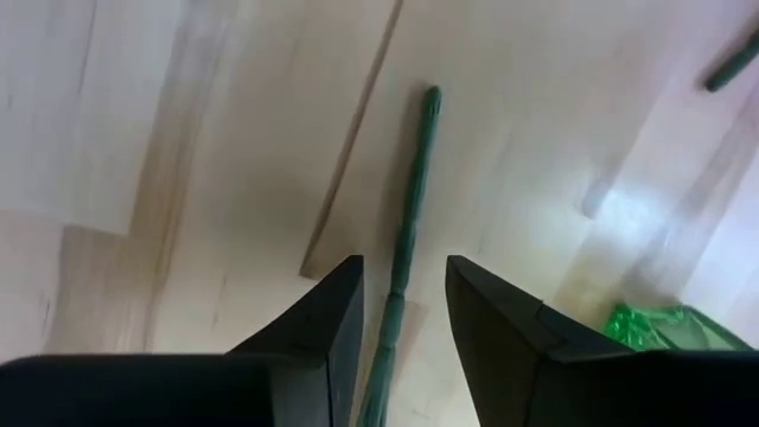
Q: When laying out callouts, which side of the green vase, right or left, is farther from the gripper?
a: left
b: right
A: b
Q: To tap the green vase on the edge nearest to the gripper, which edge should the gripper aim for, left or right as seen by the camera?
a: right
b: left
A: b
